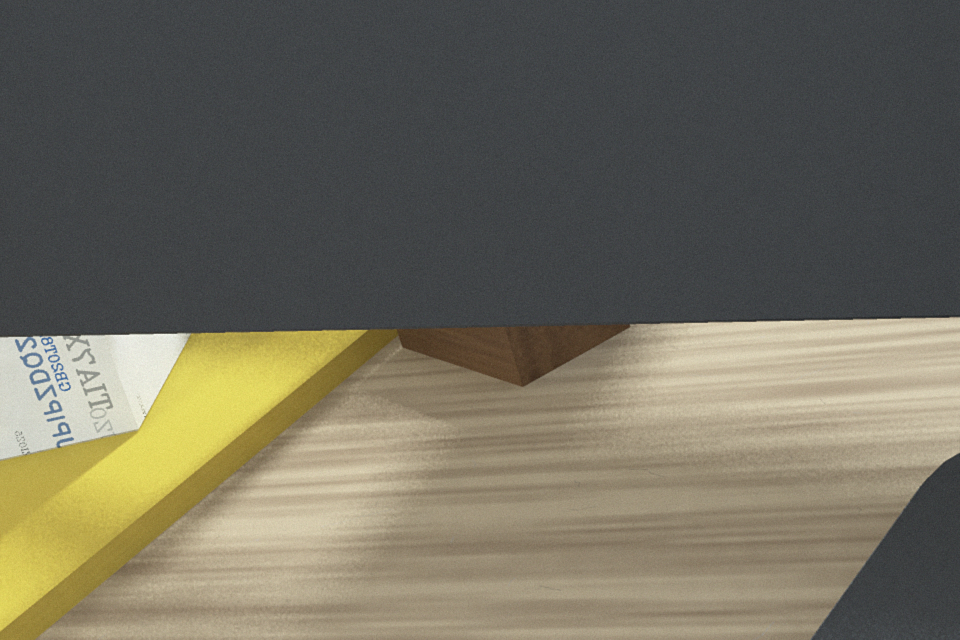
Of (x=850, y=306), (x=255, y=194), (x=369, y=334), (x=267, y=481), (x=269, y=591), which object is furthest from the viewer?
(x=369, y=334)

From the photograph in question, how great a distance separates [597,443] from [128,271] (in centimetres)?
13.7

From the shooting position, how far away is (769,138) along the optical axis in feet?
1.186

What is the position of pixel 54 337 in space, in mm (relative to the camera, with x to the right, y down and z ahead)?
(-116, 5, 601)

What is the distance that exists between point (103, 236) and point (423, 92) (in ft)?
0.311

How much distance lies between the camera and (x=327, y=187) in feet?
1.370

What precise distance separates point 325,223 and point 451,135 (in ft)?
0.127

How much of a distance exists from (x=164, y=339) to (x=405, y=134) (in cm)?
25.9

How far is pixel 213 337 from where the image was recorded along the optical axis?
2.175 ft

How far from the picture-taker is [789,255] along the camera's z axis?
370mm

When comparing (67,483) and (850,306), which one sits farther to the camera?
(67,483)

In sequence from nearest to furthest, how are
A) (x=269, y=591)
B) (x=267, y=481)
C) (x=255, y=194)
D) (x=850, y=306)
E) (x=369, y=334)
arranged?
(x=850, y=306)
(x=255, y=194)
(x=269, y=591)
(x=267, y=481)
(x=369, y=334)

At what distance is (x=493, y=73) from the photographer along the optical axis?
1.262 feet

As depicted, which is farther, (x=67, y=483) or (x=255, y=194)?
(x=67, y=483)

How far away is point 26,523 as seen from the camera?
1.882ft

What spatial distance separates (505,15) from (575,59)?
0.015 meters

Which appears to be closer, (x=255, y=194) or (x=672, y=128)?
(x=672, y=128)

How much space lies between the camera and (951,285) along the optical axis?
0.356 m

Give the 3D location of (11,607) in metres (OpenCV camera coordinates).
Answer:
(-0.113, 0.069, 0.529)

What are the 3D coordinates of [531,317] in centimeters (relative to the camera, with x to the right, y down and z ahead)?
(0.9, 0.0, 40.6)

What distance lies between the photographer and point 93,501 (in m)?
0.574

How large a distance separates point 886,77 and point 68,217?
7.43 inches

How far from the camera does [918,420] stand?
503 mm
